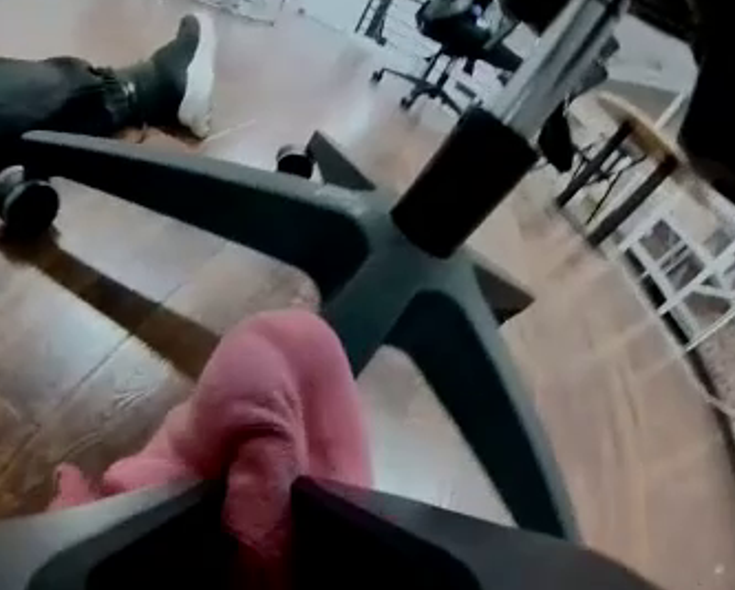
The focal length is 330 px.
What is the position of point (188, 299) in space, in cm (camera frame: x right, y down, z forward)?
(-17.1, 0.3, 29.0)

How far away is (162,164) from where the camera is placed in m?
0.196

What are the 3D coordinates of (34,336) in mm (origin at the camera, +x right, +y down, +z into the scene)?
(-262, 32, 179)

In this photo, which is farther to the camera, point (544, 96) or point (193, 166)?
point (193, 166)

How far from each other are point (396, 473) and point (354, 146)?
0.760 meters

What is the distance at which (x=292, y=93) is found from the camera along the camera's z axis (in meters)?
0.916

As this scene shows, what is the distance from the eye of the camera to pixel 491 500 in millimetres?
340

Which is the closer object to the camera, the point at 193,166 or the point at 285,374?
the point at 285,374

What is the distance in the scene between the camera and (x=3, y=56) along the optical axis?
38.0 centimetres

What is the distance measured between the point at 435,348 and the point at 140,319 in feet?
0.807

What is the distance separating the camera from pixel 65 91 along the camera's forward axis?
267 millimetres

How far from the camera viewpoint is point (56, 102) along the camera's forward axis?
0.258 m

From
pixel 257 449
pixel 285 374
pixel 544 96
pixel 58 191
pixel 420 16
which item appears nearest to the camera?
pixel 257 449

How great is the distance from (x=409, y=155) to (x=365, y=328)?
981 mm

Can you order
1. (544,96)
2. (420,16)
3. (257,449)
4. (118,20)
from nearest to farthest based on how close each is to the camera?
(257,449) → (544,96) → (118,20) → (420,16)

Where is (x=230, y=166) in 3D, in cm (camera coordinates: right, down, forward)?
(-9.2, -9.3, 21.4)

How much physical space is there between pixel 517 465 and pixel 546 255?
42.96 inches

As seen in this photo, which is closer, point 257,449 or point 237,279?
point 257,449

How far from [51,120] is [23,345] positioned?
0.972 feet

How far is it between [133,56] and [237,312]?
888 mm

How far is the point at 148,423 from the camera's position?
20.2cm

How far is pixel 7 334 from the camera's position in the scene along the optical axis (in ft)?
0.539

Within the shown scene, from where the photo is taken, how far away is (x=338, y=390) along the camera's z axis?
4.85 inches
